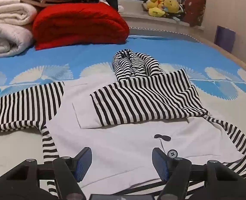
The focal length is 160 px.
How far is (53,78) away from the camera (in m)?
0.564

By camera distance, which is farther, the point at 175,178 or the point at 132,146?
the point at 132,146

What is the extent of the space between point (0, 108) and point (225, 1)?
1891 mm

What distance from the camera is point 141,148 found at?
0.337m

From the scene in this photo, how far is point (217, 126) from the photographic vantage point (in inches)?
16.09

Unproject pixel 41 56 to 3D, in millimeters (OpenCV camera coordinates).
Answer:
(-430, -238, 758)

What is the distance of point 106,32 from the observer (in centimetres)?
88.9

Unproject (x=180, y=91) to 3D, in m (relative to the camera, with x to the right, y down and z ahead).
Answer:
(0.188, -0.030, 0.507)

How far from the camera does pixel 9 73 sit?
0.594 meters

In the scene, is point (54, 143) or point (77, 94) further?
point (77, 94)

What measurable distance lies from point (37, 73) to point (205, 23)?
5.329 feet

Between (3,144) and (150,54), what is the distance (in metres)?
0.794

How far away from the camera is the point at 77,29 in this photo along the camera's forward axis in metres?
0.837

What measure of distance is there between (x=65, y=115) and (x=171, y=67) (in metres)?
0.550

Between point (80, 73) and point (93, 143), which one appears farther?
point (80, 73)

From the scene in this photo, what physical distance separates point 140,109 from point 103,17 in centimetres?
64.5

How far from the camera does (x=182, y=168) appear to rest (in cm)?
8.3

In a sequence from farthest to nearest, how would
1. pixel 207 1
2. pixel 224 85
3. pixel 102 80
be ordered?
pixel 207 1 > pixel 224 85 > pixel 102 80

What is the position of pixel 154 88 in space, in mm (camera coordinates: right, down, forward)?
(98, -38, 501)

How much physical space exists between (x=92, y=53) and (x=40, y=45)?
331mm

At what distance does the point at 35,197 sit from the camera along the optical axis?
0.170ft

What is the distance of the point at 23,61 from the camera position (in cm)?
69.7

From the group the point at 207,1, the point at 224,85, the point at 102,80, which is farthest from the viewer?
the point at 207,1
